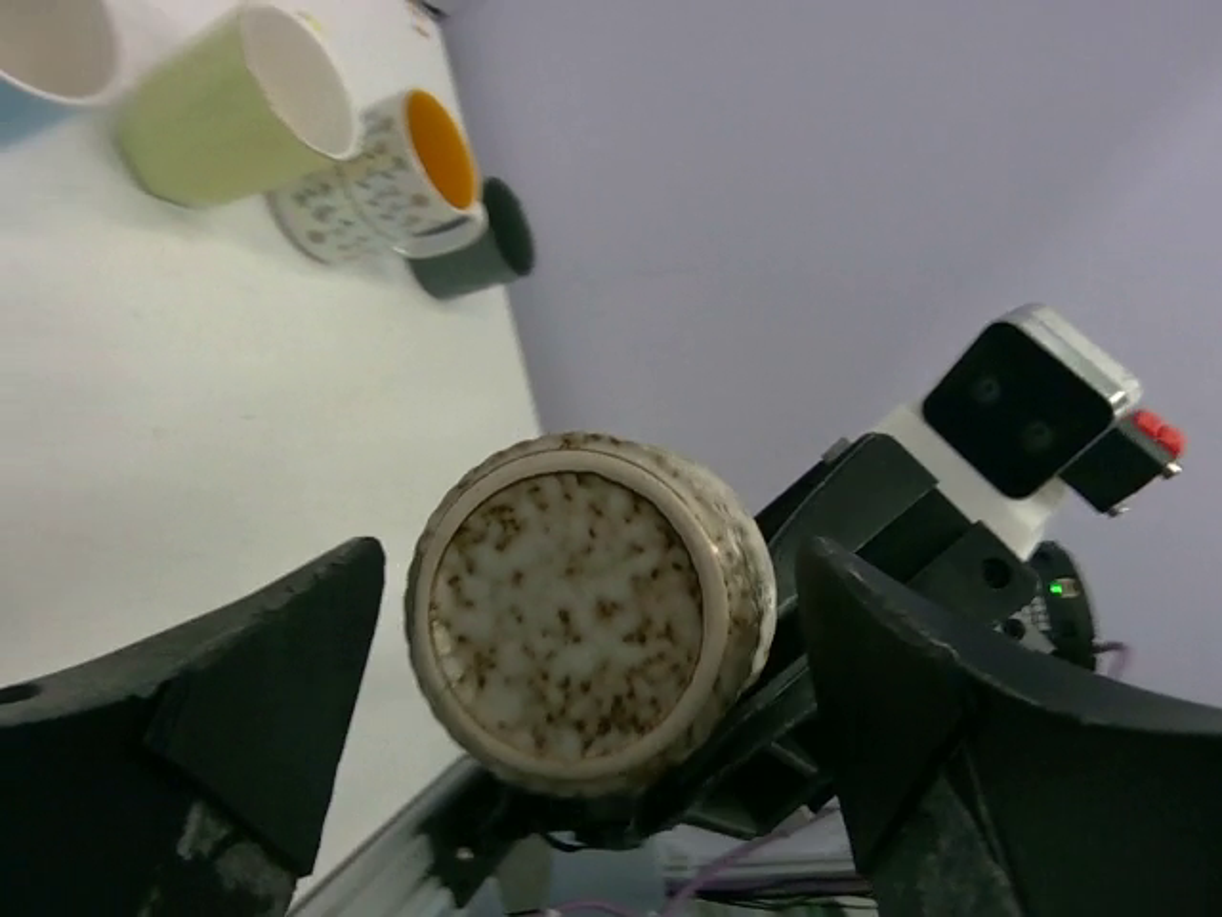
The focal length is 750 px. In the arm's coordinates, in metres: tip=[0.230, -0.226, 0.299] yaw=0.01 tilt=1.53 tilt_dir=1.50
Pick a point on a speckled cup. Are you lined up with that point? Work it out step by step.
Speckled cup: pixel (592, 602)
Going straight down, the gripper lands at: (581, 587)
Offset right in the image: about -0.004 m
Offset up in the image: about -0.007 m
Image right, in the arm's axes = (cos(yaw), sin(yaw)) = (cos(0.01), sin(0.01)) = (1.000, 0.010)
Image up, in the arm's axes = (-sin(yaw), cos(yaw)) = (-0.010, 1.000)
Move = offset right * image right + offset up * image up = -0.004 * (1.000, 0.010) + (-0.007) * (-0.010, 1.000) = (-0.004, -0.007) m
Target = tip + move = (0.230, -0.226) + (-0.004, -0.007) = (0.226, -0.233) m
Length of the move = sqrt((-0.004)^2 + (-0.007)^2) = 0.008 m
Lined up (within 0.02 m)? 0.008 < 0.02, so yes
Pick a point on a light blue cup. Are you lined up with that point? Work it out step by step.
Light blue cup: pixel (58, 42)
Going straight down, the gripper lands at: (581, 587)
Offset right in the image: about -0.090 m
Offset up in the image: about 0.249 m
Image right, in the arm's axes = (cos(yaw), sin(yaw)) = (cos(0.01), sin(0.01)) = (1.000, 0.010)
Image up, in the arm's axes = (-sin(yaw), cos(yaw)) = (-0.010, 1.000)
Move = offset right * image right + offset up * image up = -0.090 * (1.000, 0.010) + 0.249 * (-0.010, 1.000) = (-0.092, 0.248) m
Target = tip + move = (0.230, -0.226) + (-0.092, 0.248) = (0.138, 0.022) m
Length of the move = sqrt((-0.092)^2 + 0.248^2) = 0.265 m
Lined up (within 0.02 m)? 0.265 >= 0.02, so no
